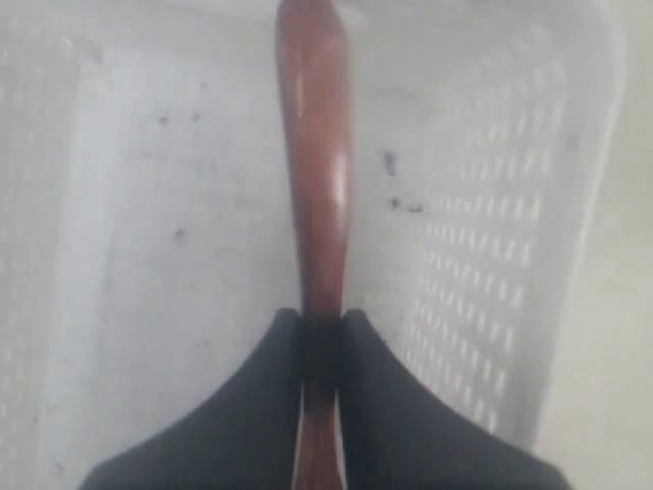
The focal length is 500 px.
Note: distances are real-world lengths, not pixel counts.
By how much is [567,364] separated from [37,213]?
221 millimetres

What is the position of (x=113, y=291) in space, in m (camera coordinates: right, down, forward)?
(-0.082, 0.027, 0.197)

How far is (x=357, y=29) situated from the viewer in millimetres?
178

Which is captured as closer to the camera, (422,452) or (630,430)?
(422,452)

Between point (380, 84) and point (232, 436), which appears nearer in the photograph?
point (232, 436)

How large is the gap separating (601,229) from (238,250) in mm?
147

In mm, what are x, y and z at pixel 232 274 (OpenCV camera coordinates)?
(-37, 20, 199)

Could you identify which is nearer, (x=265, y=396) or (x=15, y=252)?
(x=265, y=396)

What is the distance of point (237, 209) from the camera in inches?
7.73

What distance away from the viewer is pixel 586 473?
0.714 ft

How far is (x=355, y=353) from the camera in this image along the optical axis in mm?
93

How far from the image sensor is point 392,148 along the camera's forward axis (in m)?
0.197

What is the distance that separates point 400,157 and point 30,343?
0.158m

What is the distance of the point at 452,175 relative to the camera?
195 mm

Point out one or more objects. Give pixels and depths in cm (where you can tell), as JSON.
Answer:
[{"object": "spoon", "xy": [314, 184]}, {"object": "basket floor", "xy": [174, 256], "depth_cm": 19.7}]

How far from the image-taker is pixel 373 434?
0.225 feet

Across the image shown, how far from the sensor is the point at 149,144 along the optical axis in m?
0.193
